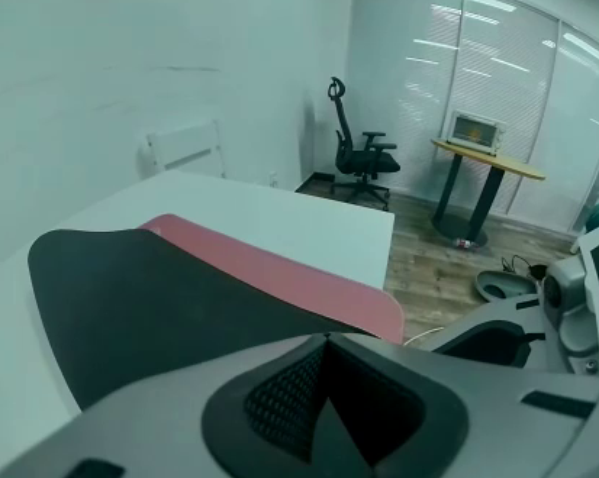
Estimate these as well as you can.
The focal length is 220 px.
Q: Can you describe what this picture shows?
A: A robot's camera looks over grey robot parts at a white table with black and pink panels in front of it, in a room with a wooden floor, a black chair and a small wooden-topped table holding a toaster oven.
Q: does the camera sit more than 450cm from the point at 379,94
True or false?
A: false
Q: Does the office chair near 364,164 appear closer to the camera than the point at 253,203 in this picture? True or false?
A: false
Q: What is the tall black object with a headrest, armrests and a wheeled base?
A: An office chair
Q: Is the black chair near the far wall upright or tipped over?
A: The black chair is standing upright.
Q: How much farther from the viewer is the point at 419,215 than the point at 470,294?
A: roughly 88cm
